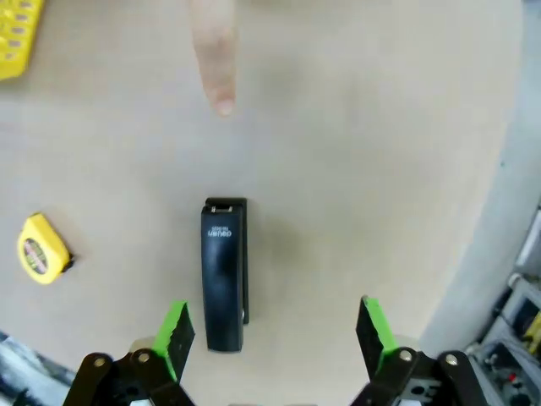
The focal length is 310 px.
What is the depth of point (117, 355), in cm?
29.8
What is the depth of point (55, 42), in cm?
19.8
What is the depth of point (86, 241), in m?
0.255
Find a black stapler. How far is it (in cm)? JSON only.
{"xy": [224, 275], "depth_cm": 21.3}
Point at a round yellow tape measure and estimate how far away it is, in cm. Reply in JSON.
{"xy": [42, 248], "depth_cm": 23.1}
